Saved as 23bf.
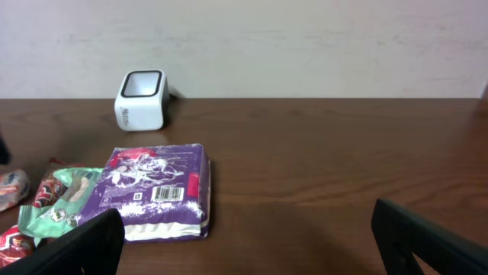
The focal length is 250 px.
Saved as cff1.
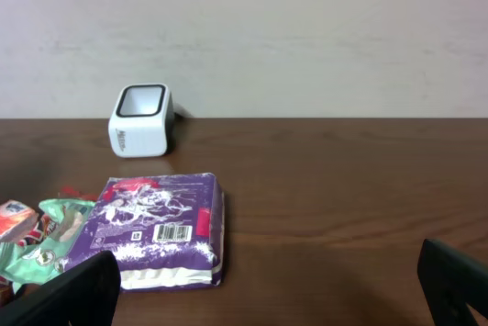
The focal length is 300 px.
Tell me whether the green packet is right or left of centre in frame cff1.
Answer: Left.
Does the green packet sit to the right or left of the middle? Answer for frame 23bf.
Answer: Left.
